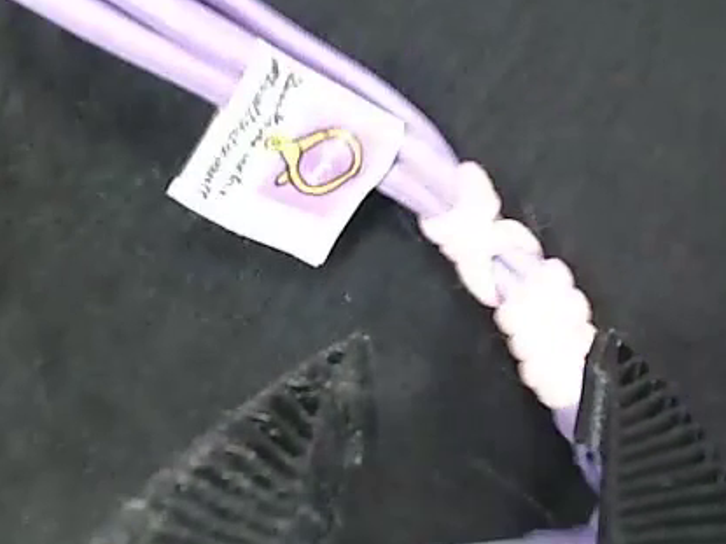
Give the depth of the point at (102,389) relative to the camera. About 15.5 centimetres.
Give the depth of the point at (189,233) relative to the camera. About 15.6 centimetres.
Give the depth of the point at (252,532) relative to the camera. About 9.6 centimetres.
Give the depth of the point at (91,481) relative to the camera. About 15.6 centimetres.
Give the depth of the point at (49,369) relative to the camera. About 15.4 centimetres.
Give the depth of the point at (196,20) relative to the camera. About 13.4 centimetres.
